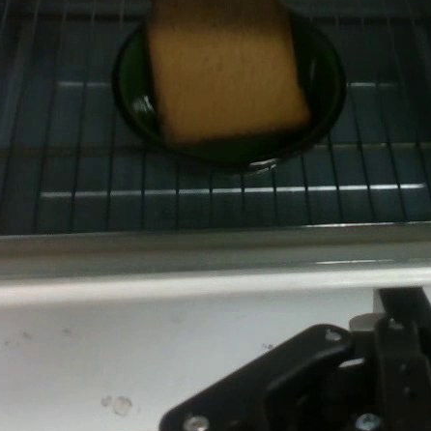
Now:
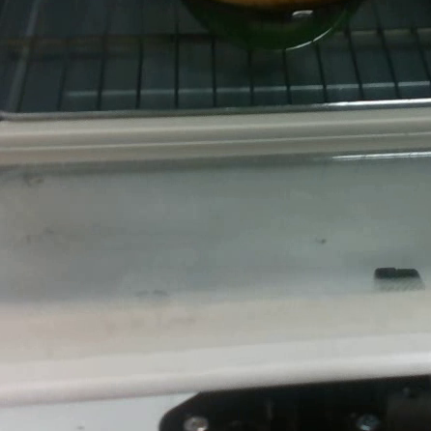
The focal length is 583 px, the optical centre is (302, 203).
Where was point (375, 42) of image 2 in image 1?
[327, 143]
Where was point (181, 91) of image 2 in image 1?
[147, 191]
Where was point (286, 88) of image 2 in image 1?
[241, 190]
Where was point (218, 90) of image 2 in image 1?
[181, 192]
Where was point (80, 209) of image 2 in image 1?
[51, 314]
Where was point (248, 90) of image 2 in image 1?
[208, 192]
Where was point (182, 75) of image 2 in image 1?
[148, 175]
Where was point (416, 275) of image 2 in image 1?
hidden
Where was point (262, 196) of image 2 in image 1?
[218, 301]
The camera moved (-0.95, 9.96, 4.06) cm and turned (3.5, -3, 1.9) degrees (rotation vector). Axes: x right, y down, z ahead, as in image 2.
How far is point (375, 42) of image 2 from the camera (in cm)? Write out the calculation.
In image 1: (327, 143)
Lens distortion: small
Without the rotation = (327, 143) rotated by (-3.5, 3, -1.9) degrees = (356, 177)
Shift in y = 177 - 42 = 135 px
Pixels from centre = 177 - 203 = -26 px
Depth = (focal length · move down - pixels from centre · move ahead) / shift = (583 · 9.96 - (-26) · 4.06) / 135 = (5806.68 - (-105.56)) / 135 = 5912.24 / 135 = 43.8 cm
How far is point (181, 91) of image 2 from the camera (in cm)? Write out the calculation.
In image 1: (147, 191)
Lens distortion: small
Without the rotation = (147, 191) rotated by (-3.5, 3, -1.9) degrees = (179, 231)
Shift in y = 231 - 91 = 140 px
Pixels from centre = 231 - 203 = 28 px
Depth = (focal length · move down - pixels from centre · move ahead) / shift = (583 · 9.96 - 28 · 4.06) / 140 = (5806.68 - 113.68) / 140 = 5693 / 140 = 40.7 cm
